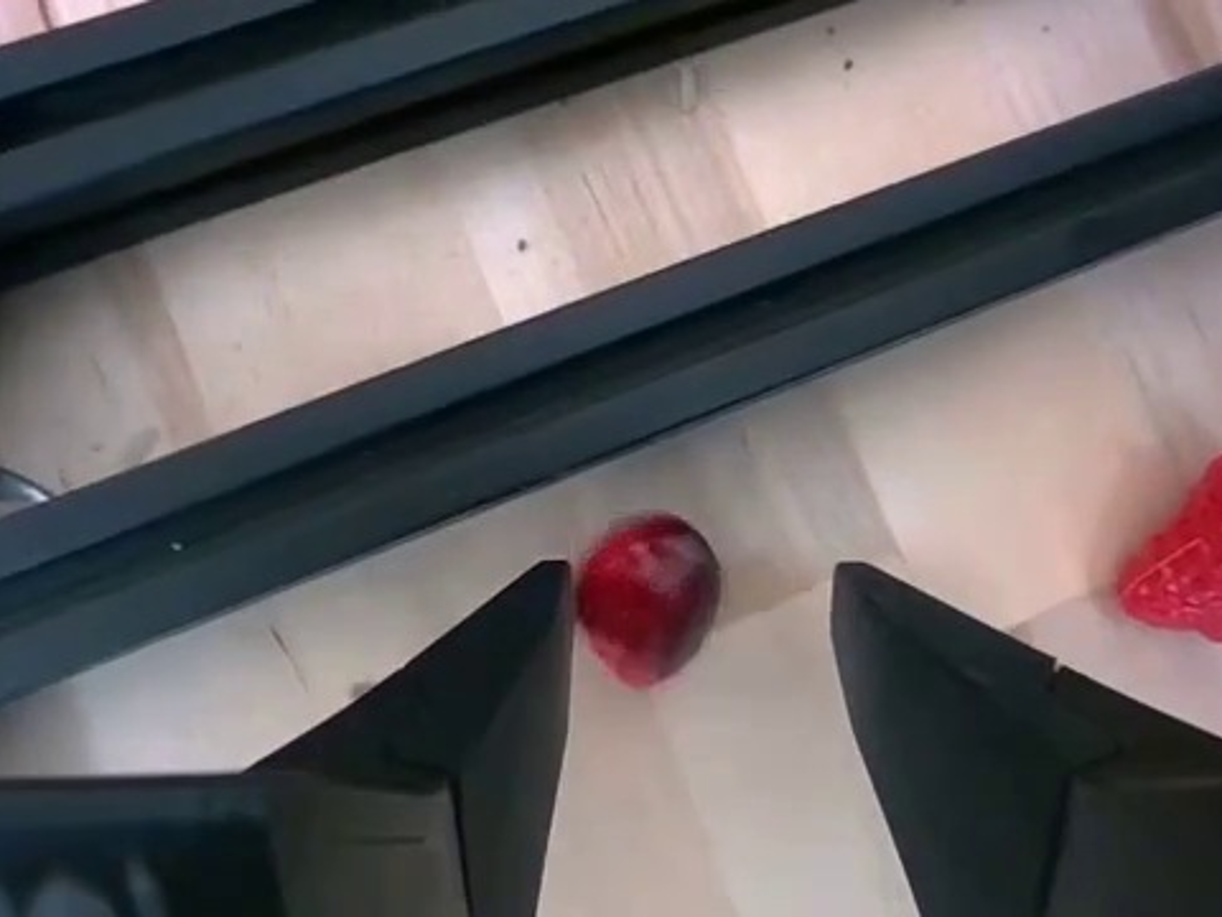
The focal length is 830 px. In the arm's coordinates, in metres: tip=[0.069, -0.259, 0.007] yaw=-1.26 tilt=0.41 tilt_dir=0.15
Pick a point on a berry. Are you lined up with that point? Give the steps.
Berry: at (650, 594)
Going straight down, the gripper lands at: (718, 592)
Error right in the image: about -0.009 m
Error up in the image: about 0.000 m
Image right, in the arm's axes = (cos(yaw), sin(yaw)) = (cos(-1.26), sin(-1.26)) = (0.306, -0.952)
Image up, in the arm's axes = (-sin(yaw), cos(yaw)) = (0.952, 0.306)
Move = error right * image right + error up * image up = -0.009 * (0.306, -0.952) + 0.000 * (0.952, 0.306) = (-0.003, 0.009) m
Target = tip + move = (0.069, -0.259) + (-0.003, 0.009) = (0.066, -0.250) m
Length of the move = sqrt((-0.003)^2 + 0.009^2) = 0.009 m
Lined up (within 0.02 m)? 0.009 < 0.02, so yes
